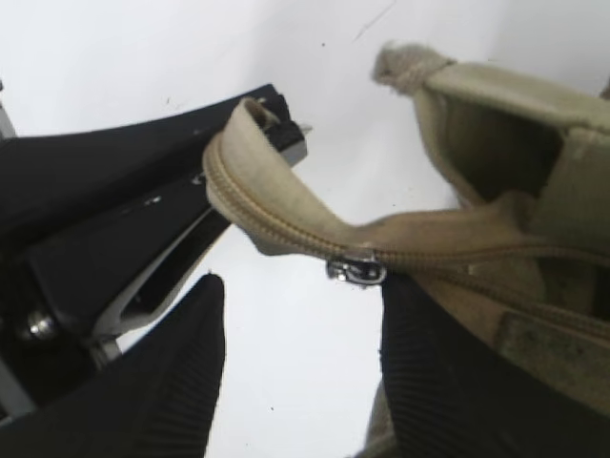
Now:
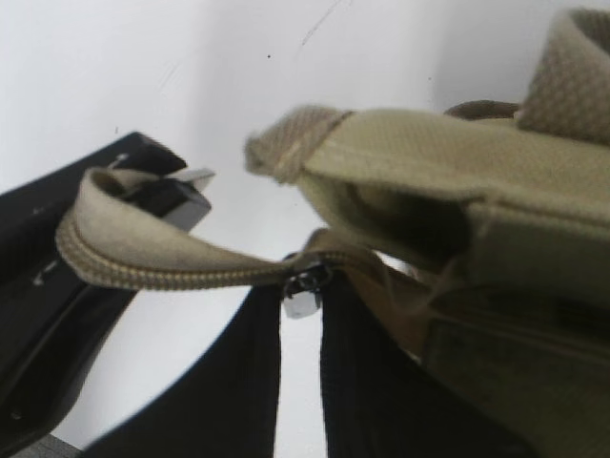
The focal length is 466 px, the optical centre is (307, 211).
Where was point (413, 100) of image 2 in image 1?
hidden
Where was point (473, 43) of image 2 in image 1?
[530, 49]
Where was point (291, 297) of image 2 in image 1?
moved
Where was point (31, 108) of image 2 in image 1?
[97, 66]
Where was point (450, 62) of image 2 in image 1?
[506, 65]
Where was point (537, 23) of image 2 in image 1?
[592, 38]
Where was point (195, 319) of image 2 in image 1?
[228, 281]
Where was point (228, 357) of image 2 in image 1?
on the gripper
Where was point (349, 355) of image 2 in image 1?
on the gripper
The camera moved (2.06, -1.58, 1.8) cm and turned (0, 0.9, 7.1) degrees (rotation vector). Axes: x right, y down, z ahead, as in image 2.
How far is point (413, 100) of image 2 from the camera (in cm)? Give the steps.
Same point in image 1: hidden, so can't triangulate
Estimated depth ≈ 25.0 cm
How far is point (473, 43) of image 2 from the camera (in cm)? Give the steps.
Same point in image 1: (530, 49)
Lens distortion: small
Without the rotation = (530, 49) rotated by (0, -0.9, -7.1) degrees = (500, 24)
Disparity in x = 500 - 473 = 27 px
Pixels from centre = 500 - 307 = 193 px
Depth = (focal length × move right - pixels from centre × move ahead) / disparity = (466 × 2.06 - 193 × 1.8) / 27 = (959.96 - 347.4) / 27 = 612.56 / 27 = 22.7 cm
